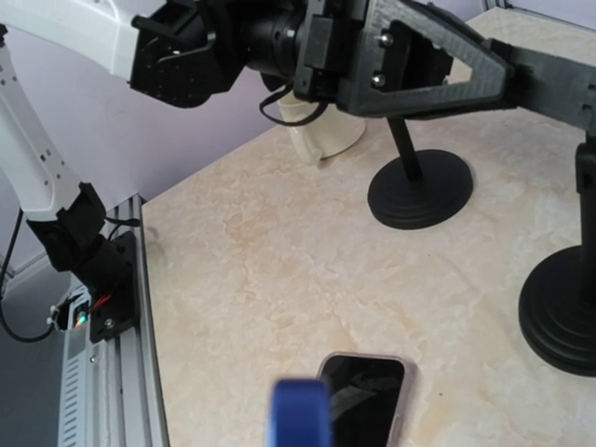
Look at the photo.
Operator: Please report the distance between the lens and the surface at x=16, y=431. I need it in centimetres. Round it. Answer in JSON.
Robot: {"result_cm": 48}
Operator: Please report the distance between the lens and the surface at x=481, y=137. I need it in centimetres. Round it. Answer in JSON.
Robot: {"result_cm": 52}
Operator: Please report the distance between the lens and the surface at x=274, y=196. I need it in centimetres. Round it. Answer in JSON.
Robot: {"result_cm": 61}
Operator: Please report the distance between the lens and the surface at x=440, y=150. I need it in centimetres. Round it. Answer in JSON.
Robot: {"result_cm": 52}
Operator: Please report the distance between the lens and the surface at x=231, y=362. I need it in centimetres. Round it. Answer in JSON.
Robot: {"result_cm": 44}
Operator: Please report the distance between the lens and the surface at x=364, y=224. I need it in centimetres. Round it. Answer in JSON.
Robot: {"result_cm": 50}
